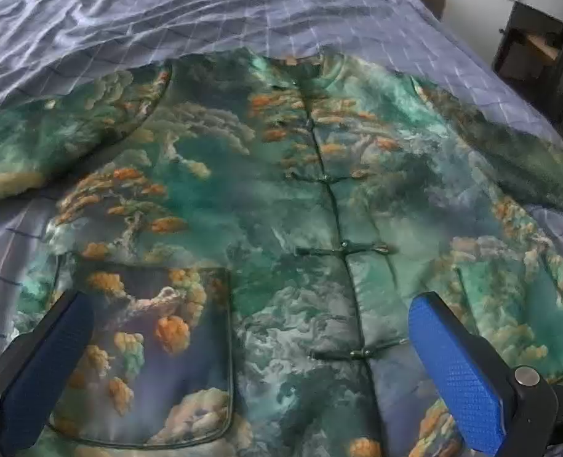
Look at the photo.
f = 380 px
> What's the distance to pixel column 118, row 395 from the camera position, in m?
The camera is 0.211 meters from pixel column 118, row 395.
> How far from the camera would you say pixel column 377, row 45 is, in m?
It's roughly 0.724 meters from the lens.
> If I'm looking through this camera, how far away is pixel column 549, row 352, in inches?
That's 10.4 inches.
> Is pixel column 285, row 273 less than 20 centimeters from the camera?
no
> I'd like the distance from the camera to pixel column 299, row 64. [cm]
It's roughly 58.5 centimeters from the lens.
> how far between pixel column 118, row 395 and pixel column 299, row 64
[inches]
Around 21.6 inches.
